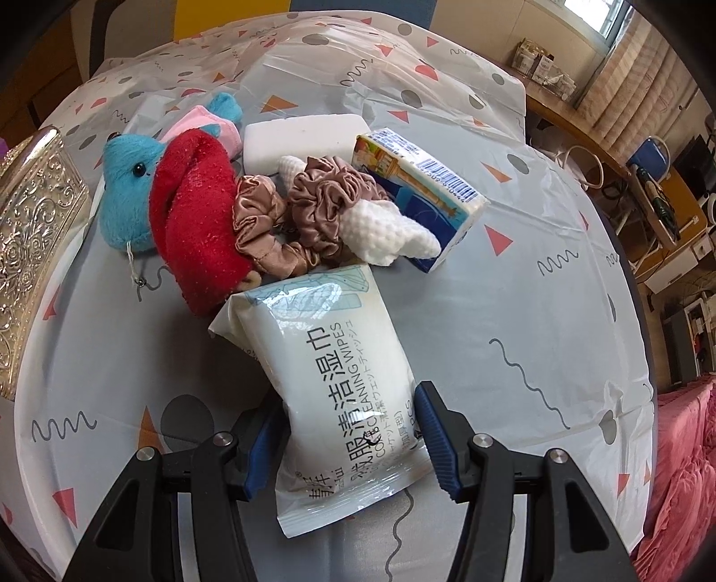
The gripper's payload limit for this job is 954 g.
Is the distance from the camera to the white sponge at column 304, row 139 smaller than the distance from the camera to the blue plush toy at column 128, row 197? (yes/no) Answer: No
Based on this photo, what's the distance between the table at column 515, row 314 and the bumpy white cloth at column 385, row 233? A rough figure will do. Answer: 4 inches
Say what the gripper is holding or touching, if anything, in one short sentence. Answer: The gripper's jaws are around a white packet of cleaning wipes.
camera to the red plush at column 197, row 220 distance pls
A rough figure will do. Answer: 4 inches
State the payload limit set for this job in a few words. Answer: 954 g
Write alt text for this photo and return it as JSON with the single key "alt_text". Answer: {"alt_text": "A two-jawed gripper reaches over a table with a patterned cover, where a white packet lies near a pile of soft items and a small box."}
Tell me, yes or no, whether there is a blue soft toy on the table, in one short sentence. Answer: Yes, there is a blue soft toy on the table.
